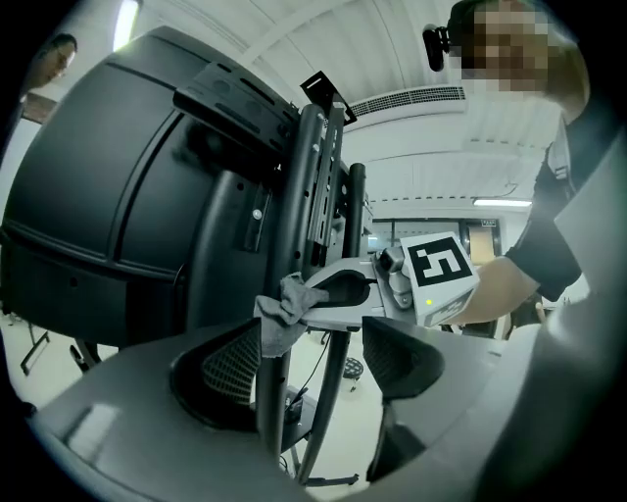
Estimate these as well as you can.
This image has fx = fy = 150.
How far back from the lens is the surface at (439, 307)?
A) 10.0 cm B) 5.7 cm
A
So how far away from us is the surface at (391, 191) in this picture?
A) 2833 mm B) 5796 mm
A
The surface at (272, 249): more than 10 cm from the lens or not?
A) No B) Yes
B
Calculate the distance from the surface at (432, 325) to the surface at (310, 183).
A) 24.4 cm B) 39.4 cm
A
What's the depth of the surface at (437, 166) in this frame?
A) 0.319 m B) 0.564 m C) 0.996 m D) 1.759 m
D
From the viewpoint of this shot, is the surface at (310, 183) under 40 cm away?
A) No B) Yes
B
